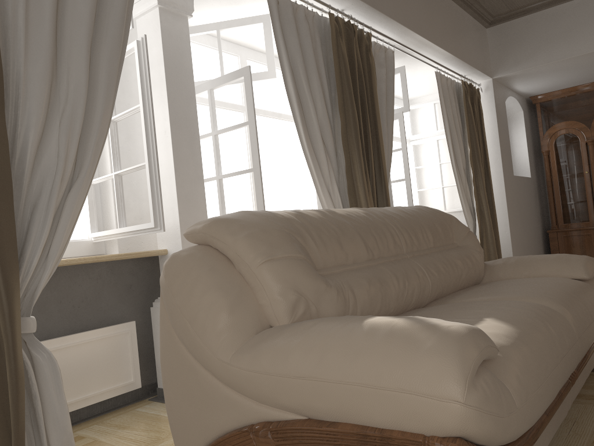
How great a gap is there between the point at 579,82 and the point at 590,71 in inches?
18.4

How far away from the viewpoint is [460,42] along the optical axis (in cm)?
490

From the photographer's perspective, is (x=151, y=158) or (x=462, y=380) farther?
(x=151, y=158)

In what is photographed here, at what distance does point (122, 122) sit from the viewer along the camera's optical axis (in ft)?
9.53

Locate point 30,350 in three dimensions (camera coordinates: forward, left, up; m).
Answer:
(1.71, 0.89, -0.42)

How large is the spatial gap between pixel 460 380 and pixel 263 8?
9.69 ft

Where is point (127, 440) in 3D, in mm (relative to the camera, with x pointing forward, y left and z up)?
(2204, 725, -931)

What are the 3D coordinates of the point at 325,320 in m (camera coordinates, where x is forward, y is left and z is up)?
(1.35, -0.08, -0.25)

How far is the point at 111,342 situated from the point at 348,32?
7.90 ft

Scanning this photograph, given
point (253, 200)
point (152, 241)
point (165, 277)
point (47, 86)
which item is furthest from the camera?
point (253, 200)

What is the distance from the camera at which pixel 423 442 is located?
1050 mm

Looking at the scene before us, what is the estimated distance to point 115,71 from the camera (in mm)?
2049

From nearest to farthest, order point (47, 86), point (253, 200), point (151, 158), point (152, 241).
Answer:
point (47, 86) → point (151, 158) → point (152, 241) → point (253, 200)

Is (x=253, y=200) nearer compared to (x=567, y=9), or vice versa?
(x=253, y=200)

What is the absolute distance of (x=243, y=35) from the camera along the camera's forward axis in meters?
3.77

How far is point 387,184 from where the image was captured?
3.55 metres

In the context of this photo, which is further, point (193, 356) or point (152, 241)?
point (152, 241)

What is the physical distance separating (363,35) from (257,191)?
1.49m

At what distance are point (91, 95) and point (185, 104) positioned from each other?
83 cm

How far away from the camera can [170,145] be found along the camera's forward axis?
8.90 ft

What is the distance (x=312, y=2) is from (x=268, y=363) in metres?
2.73

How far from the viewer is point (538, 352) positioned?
1.44 m

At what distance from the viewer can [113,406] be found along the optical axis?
2.68m
